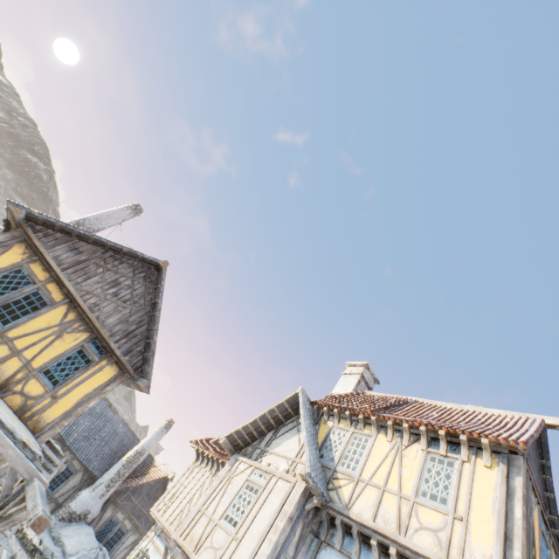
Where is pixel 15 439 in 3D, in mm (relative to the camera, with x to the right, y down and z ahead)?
(-5845, 3546, 6184)

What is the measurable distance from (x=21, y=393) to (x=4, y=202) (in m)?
97.1

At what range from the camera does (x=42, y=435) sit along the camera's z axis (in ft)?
27.1

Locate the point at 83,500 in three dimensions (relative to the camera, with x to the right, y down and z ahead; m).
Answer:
(-11.30, 12.76, 16.11)

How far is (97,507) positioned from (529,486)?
69.3 feet

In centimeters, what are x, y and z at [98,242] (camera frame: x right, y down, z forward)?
(-618, -126, 952)

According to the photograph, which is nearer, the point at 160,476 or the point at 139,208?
the point at 139,208

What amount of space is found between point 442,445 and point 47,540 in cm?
1870

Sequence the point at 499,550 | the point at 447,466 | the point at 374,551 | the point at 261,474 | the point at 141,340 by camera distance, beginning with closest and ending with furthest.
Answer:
the point at 499,550 < the point at 374,551 < the point at 447,466 < the point at 261,474 < the point at 141,340

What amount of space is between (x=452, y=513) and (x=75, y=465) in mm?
20563

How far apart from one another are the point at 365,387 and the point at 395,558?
8.59 metres

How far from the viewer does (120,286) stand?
33.0 feet

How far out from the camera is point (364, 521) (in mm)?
7102

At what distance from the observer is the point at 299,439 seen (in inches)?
401

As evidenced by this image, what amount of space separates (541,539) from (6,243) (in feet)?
54.1

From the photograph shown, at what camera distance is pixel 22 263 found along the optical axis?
28.0 ft

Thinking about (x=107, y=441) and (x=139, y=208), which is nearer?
(x=139, y=208)

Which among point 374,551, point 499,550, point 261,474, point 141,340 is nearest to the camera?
point 499,550

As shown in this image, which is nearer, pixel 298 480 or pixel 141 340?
pixel 298 480

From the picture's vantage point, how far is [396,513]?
6.96m

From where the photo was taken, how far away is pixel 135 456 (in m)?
18.4

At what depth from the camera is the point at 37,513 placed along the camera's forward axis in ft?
14.9

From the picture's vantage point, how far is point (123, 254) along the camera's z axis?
1026cm
